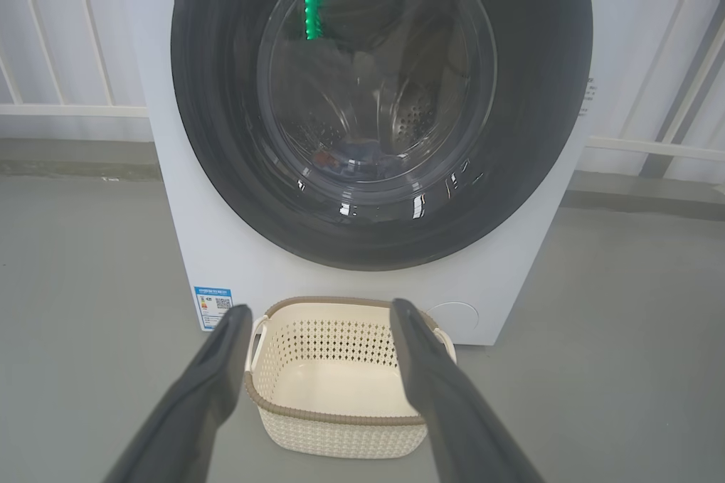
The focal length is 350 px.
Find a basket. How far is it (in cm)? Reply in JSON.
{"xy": [322, 374], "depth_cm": 62.1}
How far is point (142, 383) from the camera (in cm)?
58.2
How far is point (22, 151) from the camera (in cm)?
124.1
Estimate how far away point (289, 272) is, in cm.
57.4
